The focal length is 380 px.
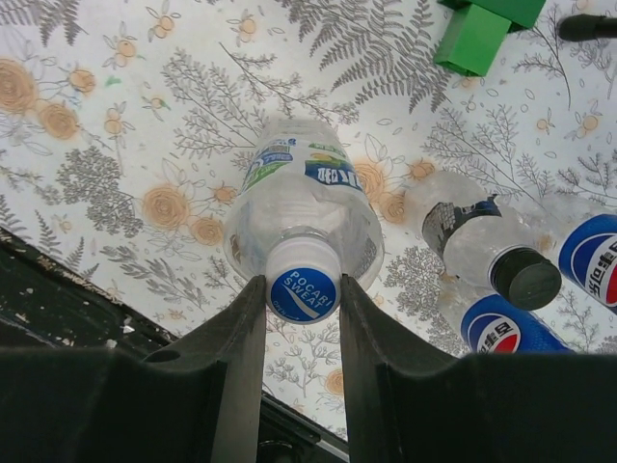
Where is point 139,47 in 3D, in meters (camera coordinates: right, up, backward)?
(-0.129, 0.143, -0.285)

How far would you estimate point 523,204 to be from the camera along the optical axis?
345mm

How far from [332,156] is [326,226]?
0.05 metres

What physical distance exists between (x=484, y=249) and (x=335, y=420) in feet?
0.63

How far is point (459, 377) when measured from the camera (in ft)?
0.11

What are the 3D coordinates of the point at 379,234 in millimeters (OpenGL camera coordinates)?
(33, 0, -180)

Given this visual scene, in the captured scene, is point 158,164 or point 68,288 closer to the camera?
point 158,164

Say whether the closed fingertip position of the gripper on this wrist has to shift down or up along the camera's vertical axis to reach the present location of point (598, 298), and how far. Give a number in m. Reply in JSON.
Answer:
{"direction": "down", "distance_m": 0.025}

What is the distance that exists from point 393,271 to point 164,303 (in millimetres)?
225

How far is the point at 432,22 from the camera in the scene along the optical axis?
0.941 feet

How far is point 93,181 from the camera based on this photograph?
322mm

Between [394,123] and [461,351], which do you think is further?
[461,351]

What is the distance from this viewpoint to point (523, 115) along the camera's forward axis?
0.32m

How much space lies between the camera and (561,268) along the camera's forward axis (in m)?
0.30

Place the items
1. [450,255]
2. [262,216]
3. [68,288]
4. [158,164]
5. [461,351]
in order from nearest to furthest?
1. [262,216]
2. [450,255]
3. [158,164]
4. [68,288]
5. [461,351]

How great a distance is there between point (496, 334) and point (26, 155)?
397 millimetres

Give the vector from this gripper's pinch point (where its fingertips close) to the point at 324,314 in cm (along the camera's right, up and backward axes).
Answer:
(0.6, -0.2, 4.8)

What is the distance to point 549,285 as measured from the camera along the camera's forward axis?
0.20 meters

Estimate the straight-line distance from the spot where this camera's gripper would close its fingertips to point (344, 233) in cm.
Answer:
2.9

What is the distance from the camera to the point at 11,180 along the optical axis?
0.32 metres

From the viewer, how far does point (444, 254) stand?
0.25 meters

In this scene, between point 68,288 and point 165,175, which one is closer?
point 165,175

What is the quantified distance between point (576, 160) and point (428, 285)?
17.1 cm

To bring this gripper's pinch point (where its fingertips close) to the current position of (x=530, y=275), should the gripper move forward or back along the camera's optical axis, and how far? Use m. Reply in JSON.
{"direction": "forward", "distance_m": 0.043}

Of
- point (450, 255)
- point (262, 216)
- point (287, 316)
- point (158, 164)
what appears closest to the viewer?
point (287, 316)

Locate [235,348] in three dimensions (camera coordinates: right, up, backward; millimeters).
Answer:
(-15, -24, -79)

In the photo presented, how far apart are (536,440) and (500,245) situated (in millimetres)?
204
